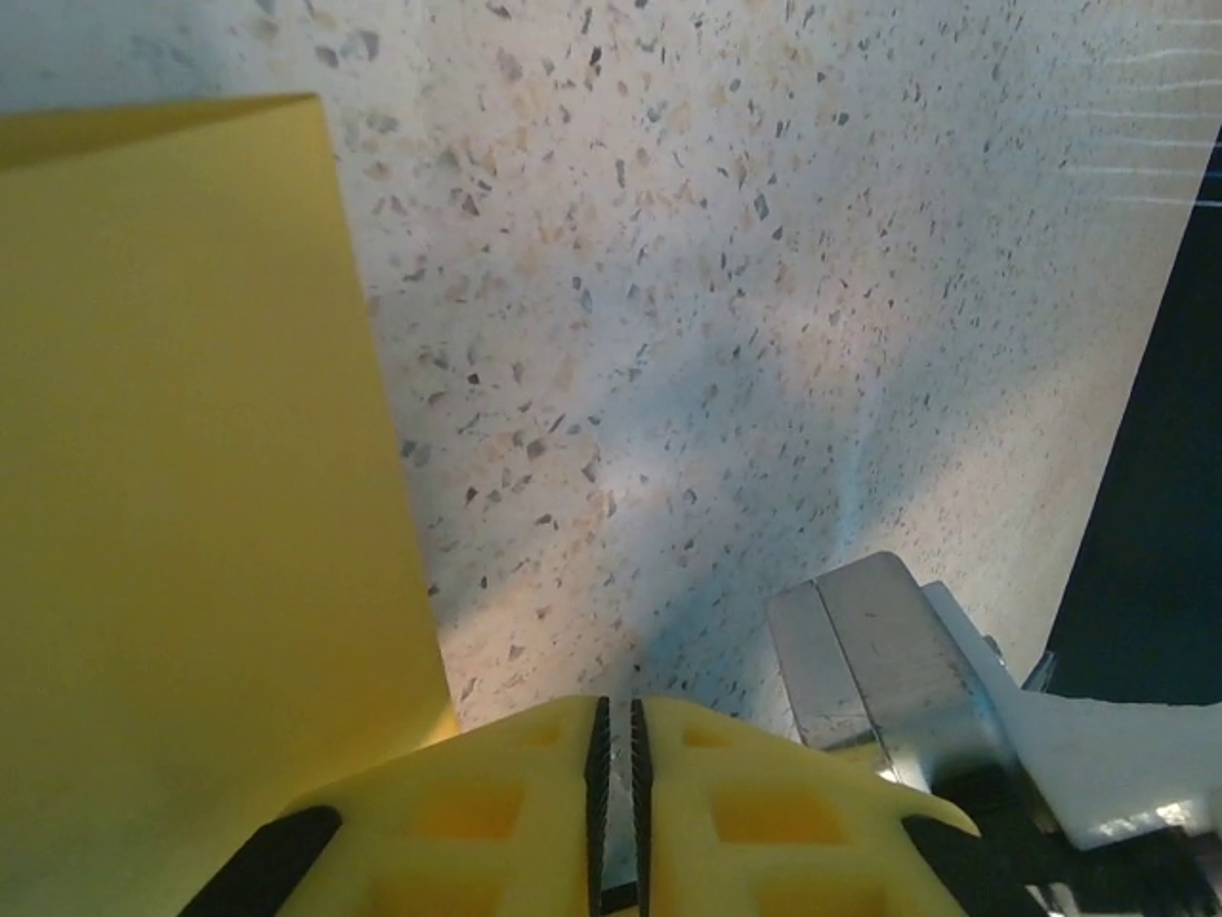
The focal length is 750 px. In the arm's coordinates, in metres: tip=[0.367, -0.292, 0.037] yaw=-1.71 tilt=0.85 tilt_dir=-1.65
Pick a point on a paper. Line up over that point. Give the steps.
Paper: pixel (191, 535)
Spot straight below the gripper: (488, 641)
Offset right in the picture ≈ -0.036 m
Offset up in the picture ≈ 0.037 m
Picture right, in the arm's axes = (cos(yaw), sin(yaw)) = (cos(-1.71), sin(-1.71)) = (-0.139, -0.990)
Picture up, in the arm's axes = (-sin(yaw), cos(yaw)) = (0.990, -0.139)
Move = offset right × picture right + offset up × picture up = -0.036 × (-0.139, -0.990) + 0.037 × (0.990, -0.139) = (0.042, 0.030) m
Goal = tip + move = (0.367, -0.292) + (0.042, 0.030) = (0.409, -0.262) m
Distance to move = √(0.042² + 0.030²) = 0.052 m
Already lined up (within 0.02 m)? 0.052 ≥ 0.02, so no
